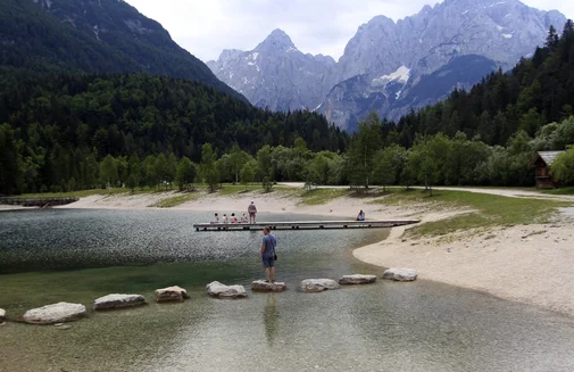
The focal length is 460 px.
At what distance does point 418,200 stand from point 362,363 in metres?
63.3

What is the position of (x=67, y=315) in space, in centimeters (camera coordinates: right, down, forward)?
(-995, 590, 2080)

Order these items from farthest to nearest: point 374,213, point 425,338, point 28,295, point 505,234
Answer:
point 374,213 → point 505,234 → point 28,295 → point 425,338

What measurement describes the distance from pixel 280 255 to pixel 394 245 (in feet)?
32.6

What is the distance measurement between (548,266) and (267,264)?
1535 centimetres

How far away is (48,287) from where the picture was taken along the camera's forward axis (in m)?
28.7

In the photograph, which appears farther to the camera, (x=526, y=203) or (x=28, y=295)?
(x=526, y=203)

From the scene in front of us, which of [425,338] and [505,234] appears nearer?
[425,338]

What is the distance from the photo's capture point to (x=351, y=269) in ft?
105

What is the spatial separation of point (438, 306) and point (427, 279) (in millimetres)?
6440

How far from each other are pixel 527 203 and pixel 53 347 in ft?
144

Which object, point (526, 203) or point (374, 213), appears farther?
point (374, 213)

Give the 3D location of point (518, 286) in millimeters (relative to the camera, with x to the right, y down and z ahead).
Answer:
(11841, 5127, 23278)

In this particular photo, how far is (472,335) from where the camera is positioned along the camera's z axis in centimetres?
1678

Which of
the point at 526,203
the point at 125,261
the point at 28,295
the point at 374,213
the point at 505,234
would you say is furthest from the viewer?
the point at 374,213

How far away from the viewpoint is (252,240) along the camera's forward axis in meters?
52.4

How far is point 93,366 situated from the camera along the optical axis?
581 inches

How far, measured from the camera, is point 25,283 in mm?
30162

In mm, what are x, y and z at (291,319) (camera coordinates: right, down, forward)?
(201, 5841, 19980)

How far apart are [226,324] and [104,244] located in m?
36.0

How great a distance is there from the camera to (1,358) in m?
15.8

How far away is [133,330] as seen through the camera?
19.0 metres

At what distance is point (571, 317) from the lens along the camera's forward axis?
721 inches
